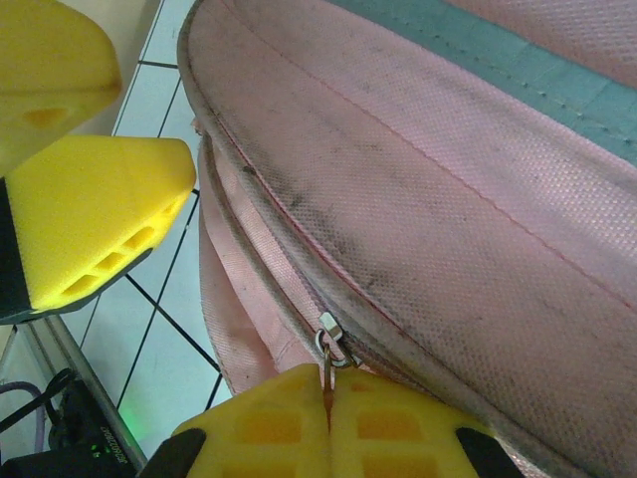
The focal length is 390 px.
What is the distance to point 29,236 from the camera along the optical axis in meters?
0.113

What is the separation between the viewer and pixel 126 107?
0.434 m

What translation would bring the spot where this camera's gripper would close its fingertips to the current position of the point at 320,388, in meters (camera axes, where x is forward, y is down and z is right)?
(-0.015, -0.005, -0.002)

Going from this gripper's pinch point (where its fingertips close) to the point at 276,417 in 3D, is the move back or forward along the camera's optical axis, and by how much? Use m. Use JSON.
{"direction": "back", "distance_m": 0.023}

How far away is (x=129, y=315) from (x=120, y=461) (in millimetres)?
117

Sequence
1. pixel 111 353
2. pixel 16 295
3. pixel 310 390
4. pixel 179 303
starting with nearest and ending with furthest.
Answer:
pixel 310 390 → pixel 16 295 → pixel 179 303 → pixel 111 353

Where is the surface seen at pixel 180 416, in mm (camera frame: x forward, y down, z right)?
(281, 125, -99)

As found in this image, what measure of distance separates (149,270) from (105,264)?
230 millimetres

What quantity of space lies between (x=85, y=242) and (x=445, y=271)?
0.332 feet

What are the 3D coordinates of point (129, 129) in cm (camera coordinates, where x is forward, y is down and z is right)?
(42.0, -12.2, -20.3)

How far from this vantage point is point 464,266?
7.4 centimetres

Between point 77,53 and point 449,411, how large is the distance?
8.8cm

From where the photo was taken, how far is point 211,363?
27.1cm

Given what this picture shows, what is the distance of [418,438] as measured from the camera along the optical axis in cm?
6.1

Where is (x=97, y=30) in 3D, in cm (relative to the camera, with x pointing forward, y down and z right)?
(7.0, -3.8, -4.0)

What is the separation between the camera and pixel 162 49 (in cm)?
40.8

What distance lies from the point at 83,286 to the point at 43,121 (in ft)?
0.249

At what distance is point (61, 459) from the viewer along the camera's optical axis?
0.959 ft

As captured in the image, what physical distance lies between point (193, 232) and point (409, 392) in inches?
10.56

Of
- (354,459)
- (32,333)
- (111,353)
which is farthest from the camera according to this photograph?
(32,333)

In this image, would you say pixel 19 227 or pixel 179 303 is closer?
pixel 19 227

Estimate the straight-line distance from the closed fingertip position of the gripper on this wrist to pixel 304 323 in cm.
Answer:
1.6

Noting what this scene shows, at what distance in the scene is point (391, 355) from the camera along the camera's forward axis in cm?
7.7

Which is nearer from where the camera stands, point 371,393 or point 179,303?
point 371,393

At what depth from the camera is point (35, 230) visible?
0.373ft

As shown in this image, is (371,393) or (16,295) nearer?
(371,393)

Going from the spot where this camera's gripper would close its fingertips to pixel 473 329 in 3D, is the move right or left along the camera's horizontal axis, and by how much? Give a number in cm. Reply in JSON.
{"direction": "right", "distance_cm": 2.6}
